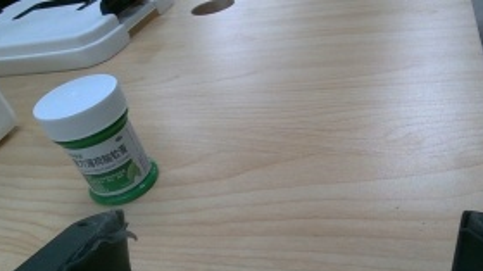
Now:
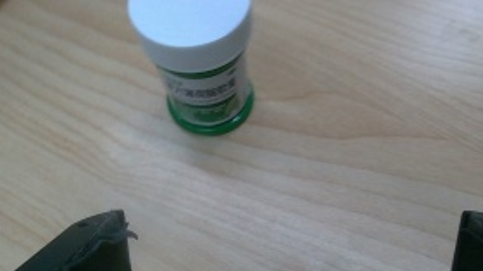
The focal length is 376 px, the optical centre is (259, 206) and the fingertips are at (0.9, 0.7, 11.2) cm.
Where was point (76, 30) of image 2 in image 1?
[26, 169]
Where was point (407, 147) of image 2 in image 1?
[284, 168]
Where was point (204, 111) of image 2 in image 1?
[109, 178]
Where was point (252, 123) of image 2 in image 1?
[157, 187]
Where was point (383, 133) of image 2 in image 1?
[263, 165]
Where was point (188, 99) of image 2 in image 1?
[91, 169]
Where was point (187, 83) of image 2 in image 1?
[85, 153]
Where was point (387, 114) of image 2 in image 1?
[264, 153]
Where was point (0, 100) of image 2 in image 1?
out of view
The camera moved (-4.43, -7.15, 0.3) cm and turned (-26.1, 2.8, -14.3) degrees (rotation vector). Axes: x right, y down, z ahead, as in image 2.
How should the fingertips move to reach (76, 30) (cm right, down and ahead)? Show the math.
Same point in image 1: (26, 169)
Lens distortion: small
Without the rotation = (26, 169) rotated by (26.1, -2.8, 14.3) degrees = (-10, -111)
Shift in y = -111 - 30 = -141 px
Pixels from centre = -111 - 206 = -317 px
Depth = (focal length * move down - pixels from centre * move ahead) / shift = (376 * (-7.15) - (-317) * 0.3) / (-141) = (-2688.4 - (-95.1)) / (-141) = -2593.3 / (-141) = 18.4 cm
Right of the camera = (x - centre x) * depth / focal length = (76 - 259) * 18.4 / 376 = -9.0 cm
Down from the camera = (y - centre y) * depth / focal length = (30 - 206) * 18.4 / 376 = -8.6 cm
From the fingertips = (right, down, depth) - fingertips = (-9.0, -8.6, 18.4) - (0.9, 0.7, 11.2) = (-9.9, -9.3, 7.2) cm
Between the fingers? no
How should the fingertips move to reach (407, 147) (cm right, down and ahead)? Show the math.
Same point in image 1: (284, 168)
Lens distortion: small
Without the rotation = (284, 168) rotated by (26.1, -2.8, 14.3) degrees = (302, -18)
Shift in y = -18 - 147 = -165 px
Pixels from centre = -18 - 206 = -224 px
Depth = (focal length * move down - pixels from centre * move ahead) / shift = (376 * (-7.15) - (-224) * 0.3) / (-165) = (-2688.4 - (-67.2)) / (-165) = -2621.2 / (-165) = 15.9 cm
Right of the camera = (x - centre x) * depth / focal length = (407 - 259) * 15.9 / 376 = 6.3 cm
Down from the camera = (y - centre y) * depth / focal length = (147 - 206) * 15.9 / 376 = -2.5 cm
From the fingertips = (right, down, depth) - fingertips = (6.3, -2.5, 15.9) - (0.9, 0.7, 11.2) = (5.4, -3.2, 4.7) cm
Between the fingers? no
